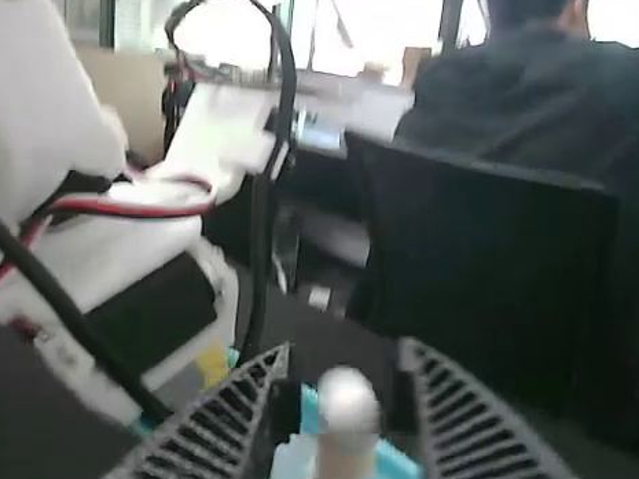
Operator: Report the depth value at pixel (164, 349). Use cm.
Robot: I'd say 16.5 cm.
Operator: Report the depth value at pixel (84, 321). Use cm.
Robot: I'd say 14.2 cm.
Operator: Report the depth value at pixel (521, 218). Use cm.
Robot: I'd say 68.6 cm.
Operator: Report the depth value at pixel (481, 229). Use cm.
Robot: I'd say 72.6 cm.
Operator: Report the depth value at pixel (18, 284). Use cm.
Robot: I'd say 14.7 cm.
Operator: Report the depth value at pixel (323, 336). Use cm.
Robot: I'd say 60.0 cm.
